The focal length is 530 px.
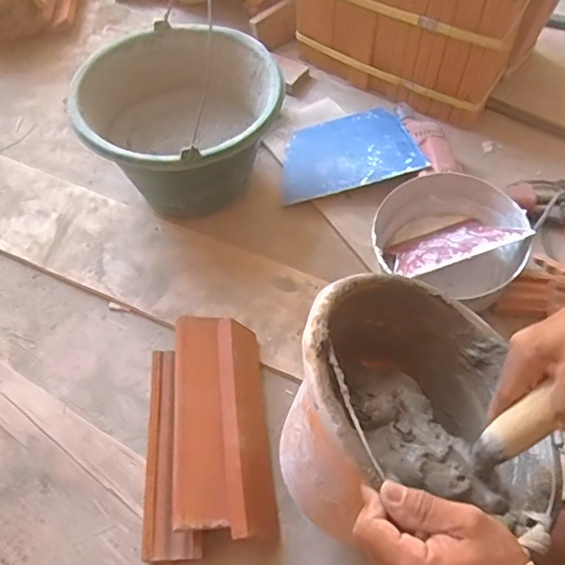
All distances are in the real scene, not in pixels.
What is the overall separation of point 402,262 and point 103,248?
0.416 metres

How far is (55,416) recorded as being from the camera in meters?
0.633

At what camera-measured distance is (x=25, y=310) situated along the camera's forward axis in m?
0.717

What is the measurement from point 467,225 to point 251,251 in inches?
11.79

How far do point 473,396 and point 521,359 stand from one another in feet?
0.519

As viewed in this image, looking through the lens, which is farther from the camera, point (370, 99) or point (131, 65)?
point (370, 99)

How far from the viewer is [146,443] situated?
0.616 m

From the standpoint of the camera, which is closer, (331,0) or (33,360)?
(33,360)

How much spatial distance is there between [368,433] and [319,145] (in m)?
0.503

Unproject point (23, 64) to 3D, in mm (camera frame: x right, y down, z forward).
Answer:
(-489, -412, 1003)

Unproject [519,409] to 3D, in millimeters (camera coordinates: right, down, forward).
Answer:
(180, 97, 405)

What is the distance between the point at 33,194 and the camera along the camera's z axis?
805 millimetres

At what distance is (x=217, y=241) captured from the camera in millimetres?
764

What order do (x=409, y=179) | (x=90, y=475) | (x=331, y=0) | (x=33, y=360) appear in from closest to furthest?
(x=90, y=475), (x=33, y=360), (x=409, y=179), (x=331, y=0)

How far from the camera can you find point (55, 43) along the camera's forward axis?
3.376 ft

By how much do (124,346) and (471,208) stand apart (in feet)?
1.649

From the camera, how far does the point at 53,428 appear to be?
24.56 inches

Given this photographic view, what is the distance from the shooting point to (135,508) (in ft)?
1.915

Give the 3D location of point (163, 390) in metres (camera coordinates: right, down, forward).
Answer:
(-0.142, 0.128, 0.631)

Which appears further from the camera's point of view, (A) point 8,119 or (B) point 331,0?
(A) point 8,119

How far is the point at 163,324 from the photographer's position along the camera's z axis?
69.3 cm

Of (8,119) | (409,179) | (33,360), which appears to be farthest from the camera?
(8,119)

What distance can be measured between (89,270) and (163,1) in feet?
2.093
